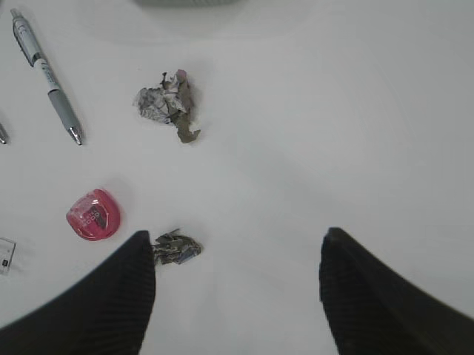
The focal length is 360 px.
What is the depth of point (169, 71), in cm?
33.1
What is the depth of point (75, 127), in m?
0.328
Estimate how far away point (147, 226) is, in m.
0.321
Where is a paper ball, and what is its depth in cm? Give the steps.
Location: (175, 248)
Edges: (169, 233), (181, 262)
Apparent size = √((181 - 169)² + (262 - 233)²) = 31 px
Physical size ≈ 2.7 cm
Depth = focal length · physical size / apparent size = 360 · 2.7 / 31 = 31.4 cm
